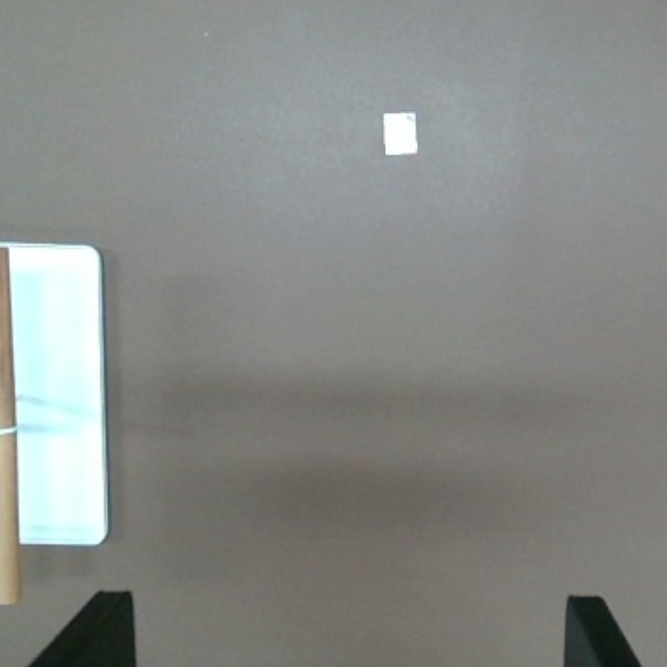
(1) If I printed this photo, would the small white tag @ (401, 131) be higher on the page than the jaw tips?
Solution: yes
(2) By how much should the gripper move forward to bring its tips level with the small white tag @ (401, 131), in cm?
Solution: 40.9 centimetres
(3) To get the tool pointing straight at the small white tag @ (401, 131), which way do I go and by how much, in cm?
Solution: 1.1 centimetres to the right, then 18.0 centimetres up
